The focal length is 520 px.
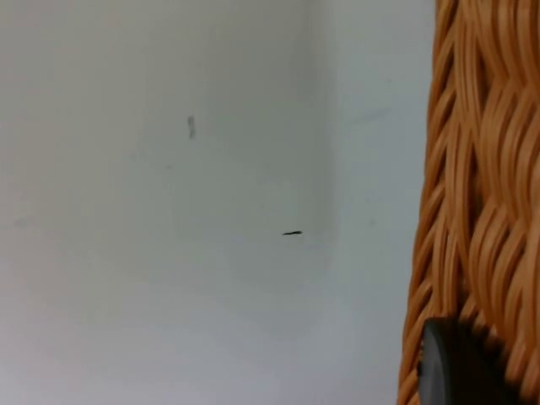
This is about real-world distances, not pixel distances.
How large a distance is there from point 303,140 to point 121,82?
0.388 ft

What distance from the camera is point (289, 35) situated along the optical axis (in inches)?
12.76

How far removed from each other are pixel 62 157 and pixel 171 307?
0.359 feet

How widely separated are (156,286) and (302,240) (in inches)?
3.99

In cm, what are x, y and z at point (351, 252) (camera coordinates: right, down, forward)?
(5.6, 2.9, 37.0)

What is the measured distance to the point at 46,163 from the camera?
0.279 meters

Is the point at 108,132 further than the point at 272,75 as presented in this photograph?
No

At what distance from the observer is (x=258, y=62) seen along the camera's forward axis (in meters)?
0.319

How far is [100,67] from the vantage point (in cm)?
28.3

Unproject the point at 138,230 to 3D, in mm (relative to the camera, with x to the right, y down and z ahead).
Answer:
(-79, 11, 305)

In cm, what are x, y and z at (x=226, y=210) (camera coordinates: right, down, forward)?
(-3.0, -0.1, 32.6)

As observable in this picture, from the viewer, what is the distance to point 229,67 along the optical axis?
31.2 centimetres

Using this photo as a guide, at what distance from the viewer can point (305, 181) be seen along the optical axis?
0.345m

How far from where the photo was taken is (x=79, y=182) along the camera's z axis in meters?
0.288

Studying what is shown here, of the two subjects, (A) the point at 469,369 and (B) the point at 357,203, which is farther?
(B) the point at 357,203

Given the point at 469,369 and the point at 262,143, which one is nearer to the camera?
the point at 469,369

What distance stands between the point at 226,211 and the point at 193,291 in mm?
54

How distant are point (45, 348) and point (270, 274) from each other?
0.140 metres

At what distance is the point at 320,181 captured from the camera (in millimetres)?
350

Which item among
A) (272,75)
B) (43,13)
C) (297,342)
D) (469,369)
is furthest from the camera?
(297,342)

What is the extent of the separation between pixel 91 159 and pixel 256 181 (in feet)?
0.327

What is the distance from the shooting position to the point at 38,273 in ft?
0.939

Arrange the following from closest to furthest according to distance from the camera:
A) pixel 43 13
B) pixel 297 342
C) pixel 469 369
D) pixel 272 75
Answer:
pixel 469 369 → pixel 43 13 → pixel 272 75 → pixel 297 342
